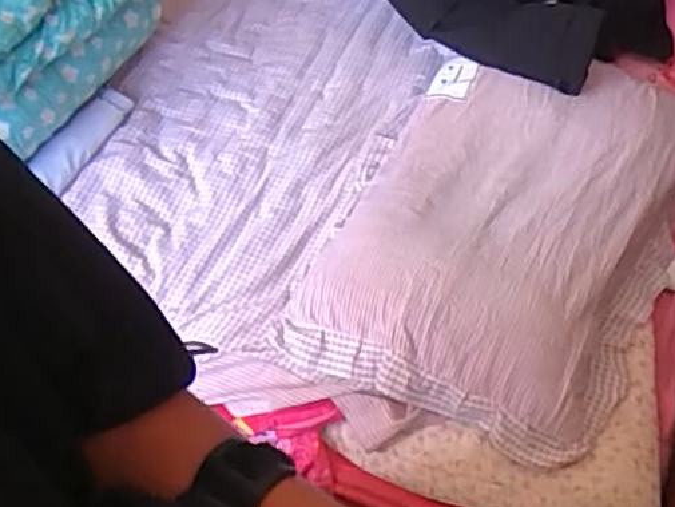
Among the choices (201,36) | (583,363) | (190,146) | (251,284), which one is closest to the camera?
(583,363)

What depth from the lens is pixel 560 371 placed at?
2.994ft

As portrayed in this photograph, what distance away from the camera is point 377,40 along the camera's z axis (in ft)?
4.346

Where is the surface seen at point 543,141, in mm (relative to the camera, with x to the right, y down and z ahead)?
(302, -165, 1108)

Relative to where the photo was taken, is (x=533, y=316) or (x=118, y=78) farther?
(x=118, y=78)

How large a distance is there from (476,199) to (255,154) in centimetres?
36.4

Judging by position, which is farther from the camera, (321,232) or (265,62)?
(265,62)

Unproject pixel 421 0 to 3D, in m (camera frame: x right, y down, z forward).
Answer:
(0.141, -0.425, 1.252)

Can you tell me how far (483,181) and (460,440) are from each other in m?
0.367

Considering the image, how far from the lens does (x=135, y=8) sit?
117.4 cm

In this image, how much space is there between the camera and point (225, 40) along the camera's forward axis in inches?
52.55

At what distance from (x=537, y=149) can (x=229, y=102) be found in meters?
0.517

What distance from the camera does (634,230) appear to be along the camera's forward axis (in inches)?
41.68

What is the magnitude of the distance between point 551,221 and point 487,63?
11.84 inches

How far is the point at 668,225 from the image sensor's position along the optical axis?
1.100 metres

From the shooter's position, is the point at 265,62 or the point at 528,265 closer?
the point at 528,265

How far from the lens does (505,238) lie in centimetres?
101.1

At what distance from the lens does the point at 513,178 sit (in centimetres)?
107.5

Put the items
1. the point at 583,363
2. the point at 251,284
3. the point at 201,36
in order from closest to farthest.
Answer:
the point at 583,363
the point at 251,284
the point at 201,36

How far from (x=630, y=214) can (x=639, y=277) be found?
0.088 metres

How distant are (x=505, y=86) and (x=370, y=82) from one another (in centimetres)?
24.5

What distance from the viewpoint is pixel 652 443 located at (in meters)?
0.921

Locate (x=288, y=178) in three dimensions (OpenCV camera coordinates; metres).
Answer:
(-0.078, -0.118, 1.172)
